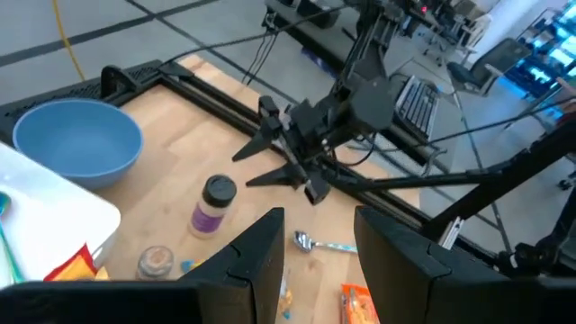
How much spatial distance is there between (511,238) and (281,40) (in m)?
2.944

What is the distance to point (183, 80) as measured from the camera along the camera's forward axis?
68.1 cm

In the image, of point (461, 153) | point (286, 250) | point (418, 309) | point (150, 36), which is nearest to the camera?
point (418, 309)

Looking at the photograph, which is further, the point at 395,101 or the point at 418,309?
the point at 395,101

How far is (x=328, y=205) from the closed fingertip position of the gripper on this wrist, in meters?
0.541

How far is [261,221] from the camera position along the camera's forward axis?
9.1 cm

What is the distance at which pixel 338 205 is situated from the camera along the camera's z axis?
65.5 centimetres

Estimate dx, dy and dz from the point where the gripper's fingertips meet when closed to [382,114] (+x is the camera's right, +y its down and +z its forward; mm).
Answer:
(110, -85, 272)

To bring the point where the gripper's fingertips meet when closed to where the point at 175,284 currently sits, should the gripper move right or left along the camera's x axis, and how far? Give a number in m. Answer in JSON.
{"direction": "left", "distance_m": 0.024}

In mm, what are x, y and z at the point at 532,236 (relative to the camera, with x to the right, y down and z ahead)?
(2310, 680, 2753)

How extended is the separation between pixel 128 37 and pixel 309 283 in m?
2.273

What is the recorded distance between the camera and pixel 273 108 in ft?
1.448

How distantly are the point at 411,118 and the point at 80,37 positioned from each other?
2.094 meters

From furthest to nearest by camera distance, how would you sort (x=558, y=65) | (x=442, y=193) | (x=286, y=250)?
(x=558, y=65) → (x=442, y=193) → (x=286, y=250)

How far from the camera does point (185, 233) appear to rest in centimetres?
45.8

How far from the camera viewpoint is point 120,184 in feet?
1.513

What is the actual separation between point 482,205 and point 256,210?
1.530 feet

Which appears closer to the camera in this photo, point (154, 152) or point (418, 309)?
point (418, 309)

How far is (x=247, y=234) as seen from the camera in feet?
0.265

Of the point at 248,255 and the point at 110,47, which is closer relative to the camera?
the point at 248,255

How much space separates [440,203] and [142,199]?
2.413 metres

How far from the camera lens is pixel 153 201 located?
468mm

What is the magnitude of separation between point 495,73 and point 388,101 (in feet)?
12.763

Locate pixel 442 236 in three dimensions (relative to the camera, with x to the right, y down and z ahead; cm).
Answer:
(34.3, 16.1, 65.5)

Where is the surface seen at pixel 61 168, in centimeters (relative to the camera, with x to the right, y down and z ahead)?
(-33.6, 0.6, 42.4)

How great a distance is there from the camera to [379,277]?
0.273 feet

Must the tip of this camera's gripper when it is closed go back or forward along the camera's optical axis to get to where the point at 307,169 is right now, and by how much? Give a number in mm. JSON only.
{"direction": "forward", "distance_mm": 318}
